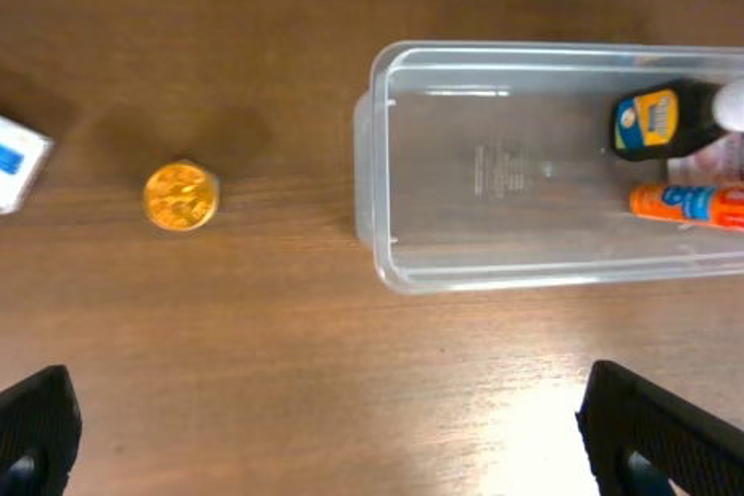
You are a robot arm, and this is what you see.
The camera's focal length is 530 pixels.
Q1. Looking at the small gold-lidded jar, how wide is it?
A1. roughly 4 cm

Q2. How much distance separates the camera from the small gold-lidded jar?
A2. roughly 30 cm

